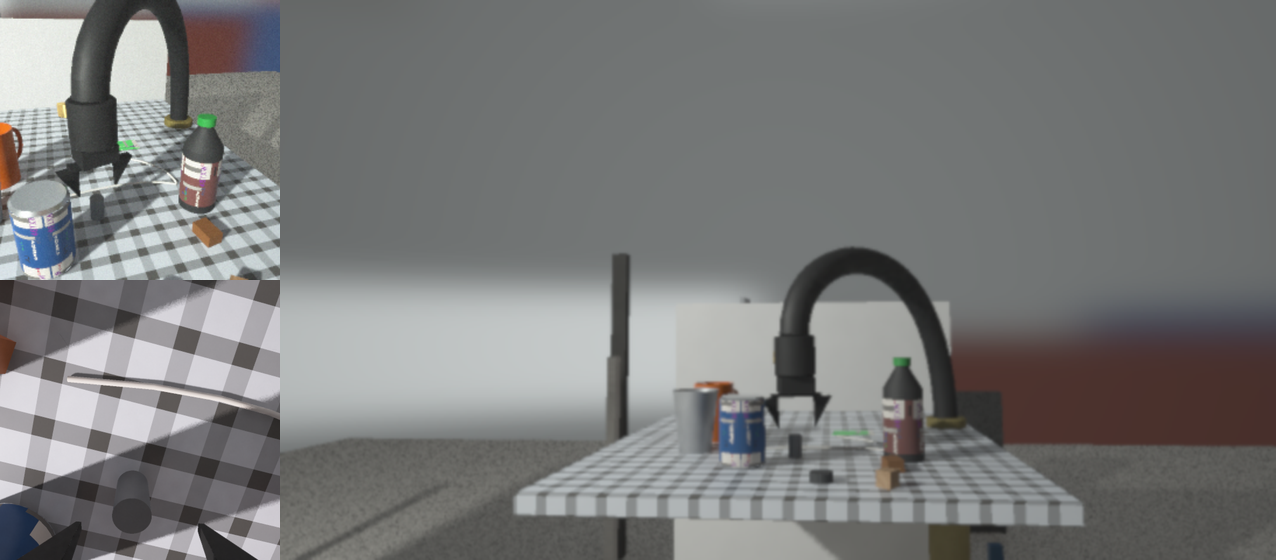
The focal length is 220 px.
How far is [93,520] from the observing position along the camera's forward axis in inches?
6.81

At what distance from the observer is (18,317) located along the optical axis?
0.142 metres

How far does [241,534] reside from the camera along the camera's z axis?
0.585 feet

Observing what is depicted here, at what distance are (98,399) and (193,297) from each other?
9.1 centimetres

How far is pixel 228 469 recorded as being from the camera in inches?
6.56

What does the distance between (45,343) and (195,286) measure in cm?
10.4

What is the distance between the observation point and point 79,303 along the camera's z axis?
0.463 ft

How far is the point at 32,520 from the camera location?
158 millimetres

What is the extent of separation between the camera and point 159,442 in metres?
0.161

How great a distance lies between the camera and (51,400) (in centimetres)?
15.3

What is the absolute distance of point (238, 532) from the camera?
7.00 inches

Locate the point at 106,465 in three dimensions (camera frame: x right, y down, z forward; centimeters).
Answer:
(-2.5, 3.4, 16.4)

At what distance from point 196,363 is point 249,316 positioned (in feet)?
0.145

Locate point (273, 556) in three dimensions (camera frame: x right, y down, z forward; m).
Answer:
(0.109, 0.111, 0.183)

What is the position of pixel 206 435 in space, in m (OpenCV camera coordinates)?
(0.048, 0.011, 0.161)
